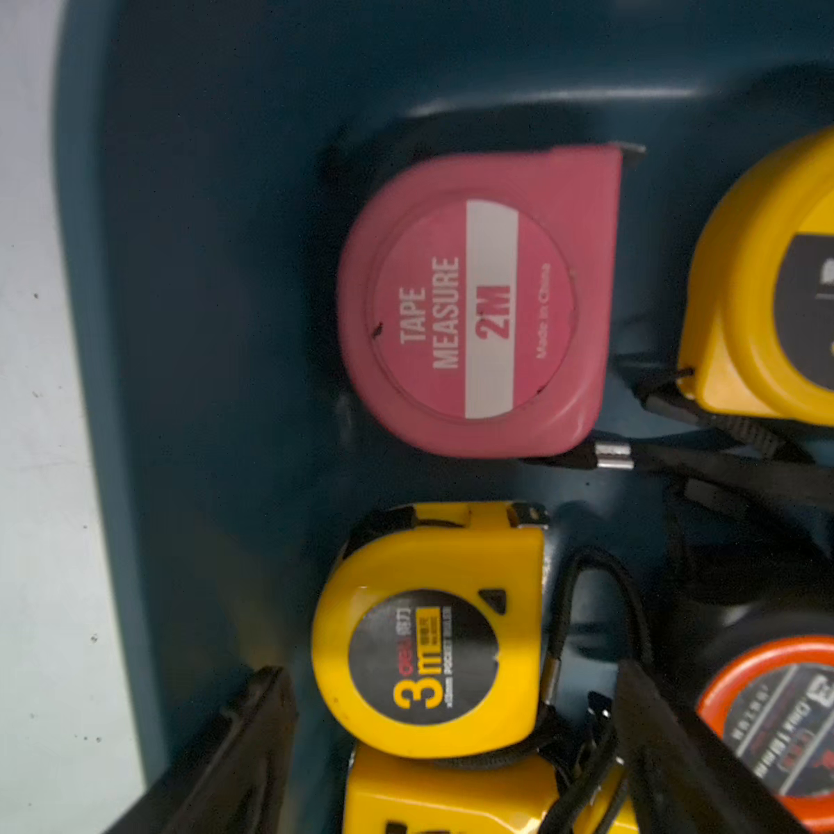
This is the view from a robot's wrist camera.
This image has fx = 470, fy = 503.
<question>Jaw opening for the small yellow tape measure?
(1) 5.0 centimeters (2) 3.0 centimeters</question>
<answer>1</answer>
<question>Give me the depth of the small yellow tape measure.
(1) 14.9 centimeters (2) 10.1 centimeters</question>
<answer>2</answer>
